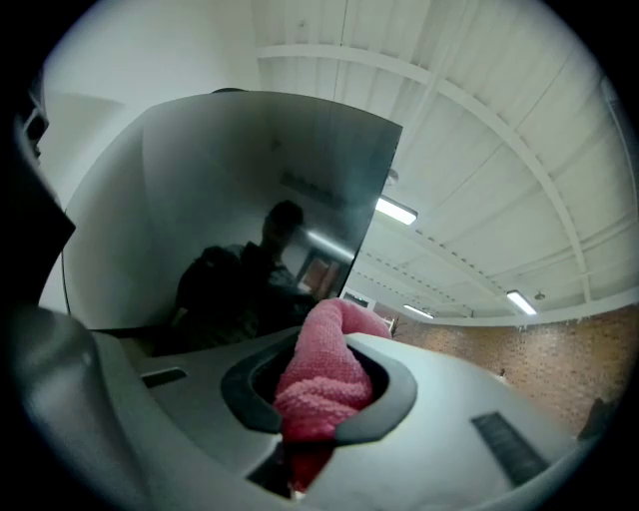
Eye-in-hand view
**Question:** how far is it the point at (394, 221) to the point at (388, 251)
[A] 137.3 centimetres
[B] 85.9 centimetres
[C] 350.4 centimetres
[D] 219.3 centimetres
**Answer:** B

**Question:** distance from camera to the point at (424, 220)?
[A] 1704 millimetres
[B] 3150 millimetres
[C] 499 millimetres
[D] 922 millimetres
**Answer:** A

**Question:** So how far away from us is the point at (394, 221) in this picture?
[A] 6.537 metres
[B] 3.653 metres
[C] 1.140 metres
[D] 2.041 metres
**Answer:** D

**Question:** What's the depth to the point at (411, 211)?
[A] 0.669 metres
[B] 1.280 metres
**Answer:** B

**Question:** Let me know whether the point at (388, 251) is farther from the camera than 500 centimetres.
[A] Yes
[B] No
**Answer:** B

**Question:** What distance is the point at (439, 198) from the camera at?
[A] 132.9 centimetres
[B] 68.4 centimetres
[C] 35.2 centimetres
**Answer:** A

